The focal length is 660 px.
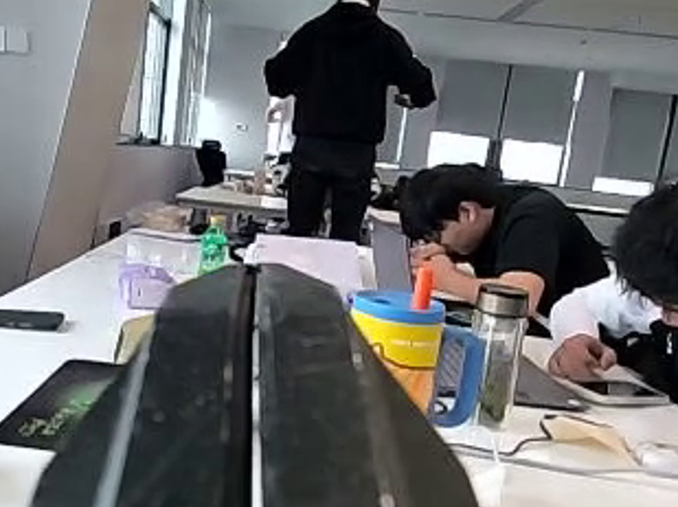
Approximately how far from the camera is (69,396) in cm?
77.0

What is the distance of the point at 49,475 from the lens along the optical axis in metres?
0.058

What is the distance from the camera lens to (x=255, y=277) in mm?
89

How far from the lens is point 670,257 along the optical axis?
3.267ft

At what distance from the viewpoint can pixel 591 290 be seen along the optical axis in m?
1.432

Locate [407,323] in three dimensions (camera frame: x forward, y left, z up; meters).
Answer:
(0.583, -0.056, -0.060)

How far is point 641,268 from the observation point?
1018 millimetres

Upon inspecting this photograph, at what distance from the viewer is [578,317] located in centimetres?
140.2

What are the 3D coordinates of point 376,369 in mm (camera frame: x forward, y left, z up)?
(70, -4, -12)

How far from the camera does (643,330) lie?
132.1 centimetres

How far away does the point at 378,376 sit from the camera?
6.9 centimetres
